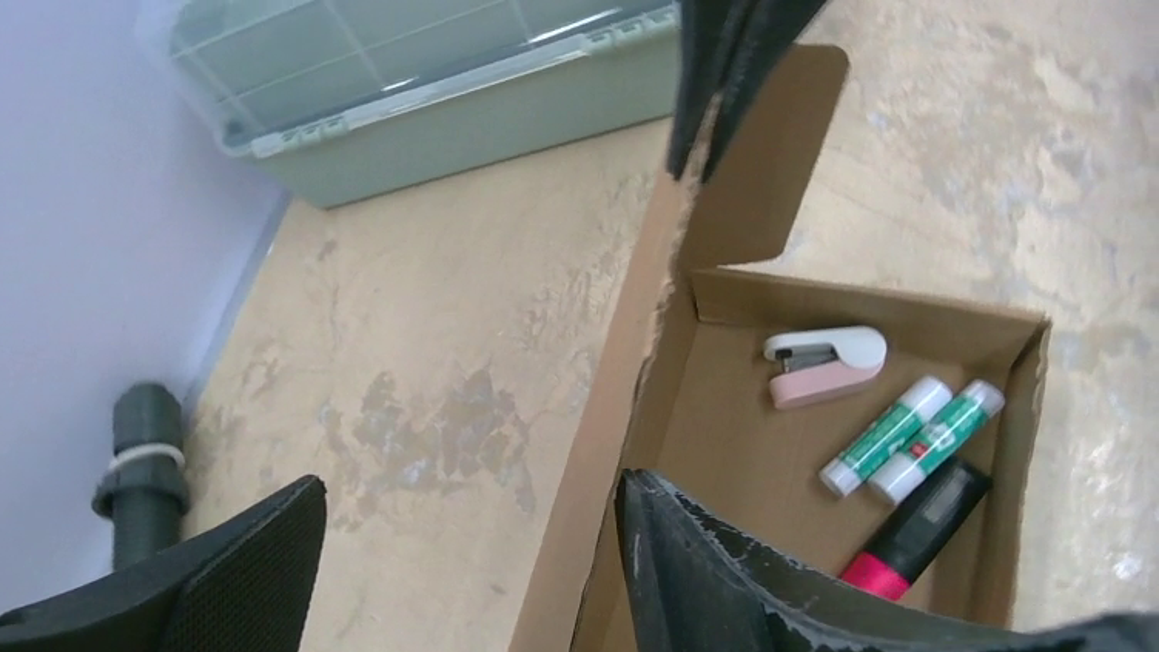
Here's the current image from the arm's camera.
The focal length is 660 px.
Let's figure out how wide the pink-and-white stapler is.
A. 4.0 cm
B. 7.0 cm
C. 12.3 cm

A

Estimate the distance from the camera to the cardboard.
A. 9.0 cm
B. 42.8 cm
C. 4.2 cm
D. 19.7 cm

B

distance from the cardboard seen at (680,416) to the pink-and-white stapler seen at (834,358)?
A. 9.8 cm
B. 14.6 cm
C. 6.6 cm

A

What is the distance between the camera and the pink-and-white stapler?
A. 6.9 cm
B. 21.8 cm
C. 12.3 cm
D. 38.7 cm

D

